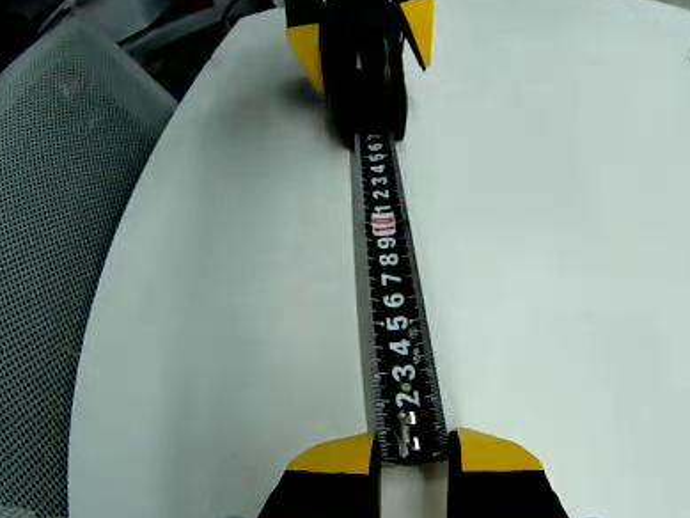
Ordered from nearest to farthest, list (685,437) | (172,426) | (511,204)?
1. (685,437)
2. (172,426)
3. (511,204)

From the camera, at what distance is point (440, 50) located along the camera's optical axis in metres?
0.28

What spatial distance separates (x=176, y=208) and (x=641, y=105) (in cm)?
32.2

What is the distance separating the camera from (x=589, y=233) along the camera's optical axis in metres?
0.14

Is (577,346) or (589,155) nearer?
(577,346)

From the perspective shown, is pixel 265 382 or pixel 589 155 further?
pixel 589 155

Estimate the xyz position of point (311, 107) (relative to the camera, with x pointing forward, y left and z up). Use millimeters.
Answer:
(259, 28, 110)

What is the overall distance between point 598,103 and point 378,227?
0.18 metres

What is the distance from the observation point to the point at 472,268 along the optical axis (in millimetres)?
150

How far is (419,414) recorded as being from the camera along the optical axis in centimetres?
11.7

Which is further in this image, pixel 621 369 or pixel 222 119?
pixel 222 119

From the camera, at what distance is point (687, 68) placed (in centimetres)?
20.7

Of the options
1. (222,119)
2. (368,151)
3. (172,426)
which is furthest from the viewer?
(222,119)

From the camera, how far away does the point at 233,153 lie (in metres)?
0.24

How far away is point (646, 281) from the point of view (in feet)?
0.41

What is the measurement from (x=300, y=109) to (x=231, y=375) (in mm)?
194

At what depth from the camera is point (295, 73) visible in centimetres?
30.6

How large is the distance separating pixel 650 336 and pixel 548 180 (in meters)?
0.09

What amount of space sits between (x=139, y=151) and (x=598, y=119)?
382 millimetres

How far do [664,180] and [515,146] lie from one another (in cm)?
9.2

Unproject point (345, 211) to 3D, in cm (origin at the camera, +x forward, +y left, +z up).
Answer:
(18.5, 0.0, 2.3)

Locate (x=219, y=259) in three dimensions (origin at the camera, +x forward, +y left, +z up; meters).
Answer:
(0.183, 0.064, -0.001)

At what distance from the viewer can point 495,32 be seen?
28.6cm
